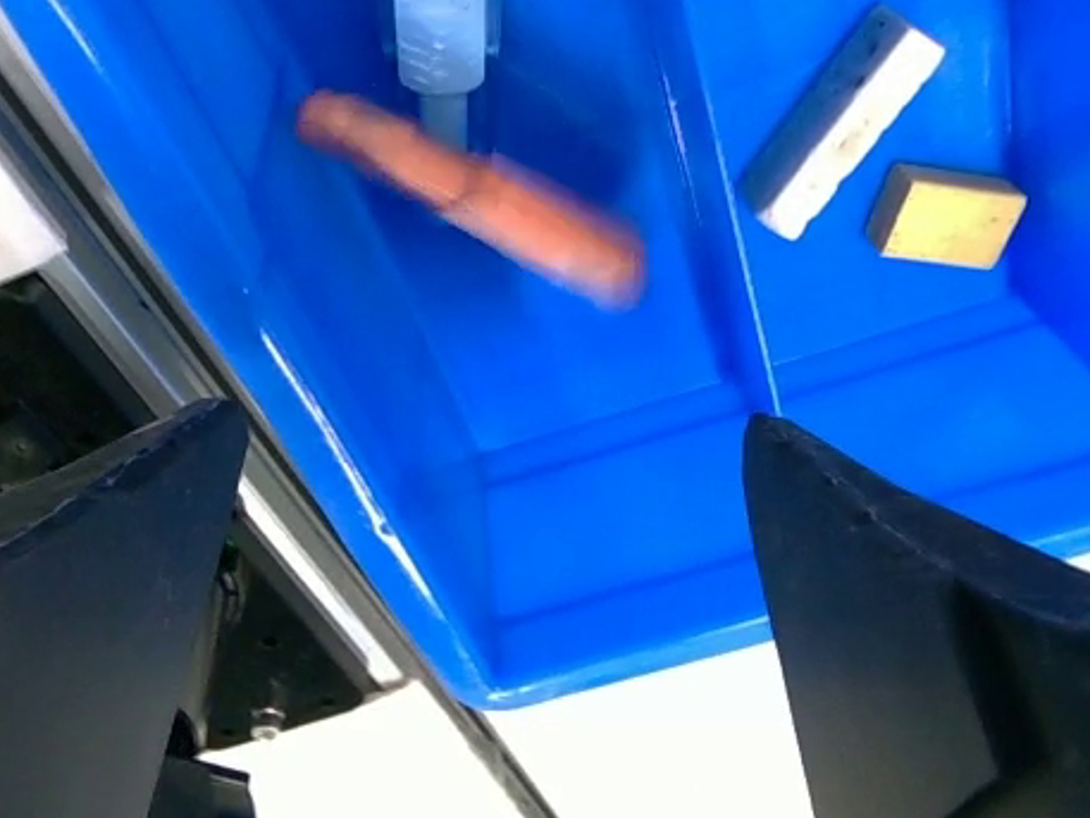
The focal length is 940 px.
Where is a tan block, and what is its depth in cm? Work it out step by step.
Pixel: (936, 218)
Opposite edges: (876, 206), (1015, 228)
Apparent size = sqrt((1015 - 876)**2 + (228 - 206)**2) = 141 px
Real size ~ 3.5 cm
Depth = focal length * real size / apparent size = 940 * 3.5 / 141 = 23.3 cm
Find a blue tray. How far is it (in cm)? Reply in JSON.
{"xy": [521, 451], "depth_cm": 27.7}
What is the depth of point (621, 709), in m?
0.376
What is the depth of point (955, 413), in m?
0.238
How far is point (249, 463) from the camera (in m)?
0.283
